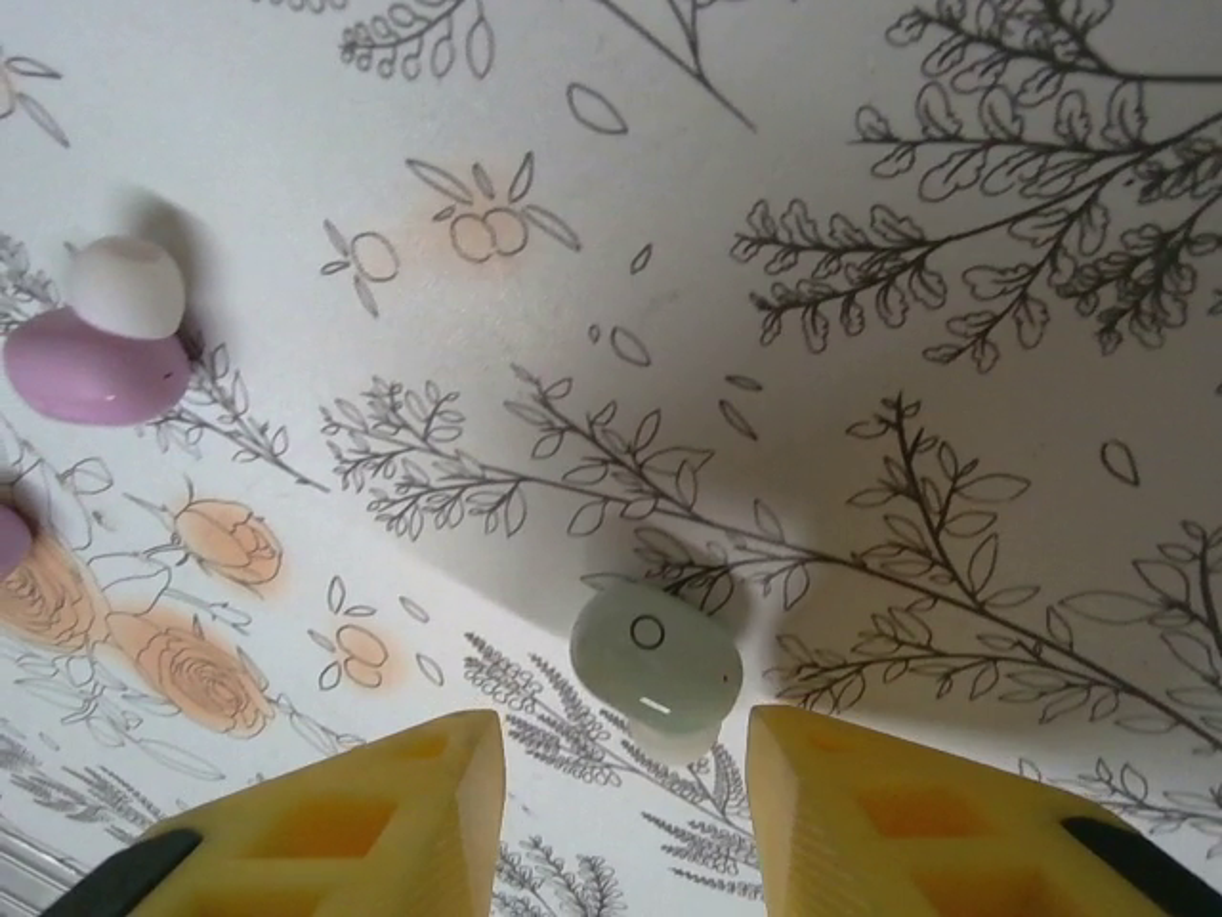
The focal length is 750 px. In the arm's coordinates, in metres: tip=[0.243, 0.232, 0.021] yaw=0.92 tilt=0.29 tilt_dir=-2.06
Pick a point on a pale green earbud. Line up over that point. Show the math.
Pale green earbud: at (653, 663)
Where the gripper would land: (627, 737)
Error right in the image ≈ 0.003 m
Error up in the image ≈ 0.013 m
Image right, in the arm's axes = (cos(yaw), sin(yaw)) = (cos(0.92), sin(0.92)) = (0.606, 0.796)
Image up, in the arm's axes = (-sin(yaw), cos(yaw)) = (-0.796, 0.606)
Move = error right × image right + error up × image up = 0.003 × (0.606, 0.796) + 0.013 × (-0.796, 0.606) = (-0.009, 0.010) m
Goal = tip + move = (0.243, 0.232) + (-0.009, 0.010) = (0.234, 0.242) m
Distance to move = √((-0.009)² + 0.010²) = 0.013 m
Lined up to begin with (within 0.02 m)? 0.013 < 0.02, so yes
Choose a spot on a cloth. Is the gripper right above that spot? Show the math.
Cloth: at (993, 115)
Where the gripper would land: (627, 737)
Error right in the image ≈ 0.030 m
Error up in the image ≈ 0.072 m
Image right, in the arm's axes = (cos(yaw), sin(yaw)) = (cos(0.92), sin(0.92)) = (0.606, 0.796)
Image up, in the arm's axes = (-sin(yaw), cos(yaw)) = (-0.796, 0.606)
Move = error right × image right + error up × image up = 0.030 × (0.606, 0.796) + 0.072 × (-0.796, 0.606) = (-0.039, 0.068) m
Goal = tip + move = (0.243, 0.232) + (-0.039, 0.068) = (0.204, 0.300) m
Distance to move = √((-0.039)² + 0.068²) = 0.078 m
Lined up (within 0.02 m)? 0.078 ≥ 0.02, so no
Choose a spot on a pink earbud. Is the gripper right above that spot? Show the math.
Pink earbud: at (92, 365)
Where the gripper would land: (627, 737)
Error right in the image ≈ -0.065 m
Error up in the image ≈ 0.045 m
Image right, in the arm's axes = (cos(yaw), sin(yaw)) = (cos(0.92), sin(0.92)) = (0.606, 0.796)
Image up, in the arm's axes = (-sin(yaw), cos(yaw)) = (-0.796, 0.606)
Move = error right × image right + error up × image up = -0.065 × (0.606, 0.796) + 0.045 × (-0.796, 0.606) = (-0.075, -0.024) m
Goal = tip + move = (0.243, 0.232) + (-0.075, -0.024) = (0.168, 0.208) m
Distance to move = √((-0.075)² + (-0.024)²) = 0.079 m
Lined up (within 0.02 m)? 0.079 ≥ 0.02, so no
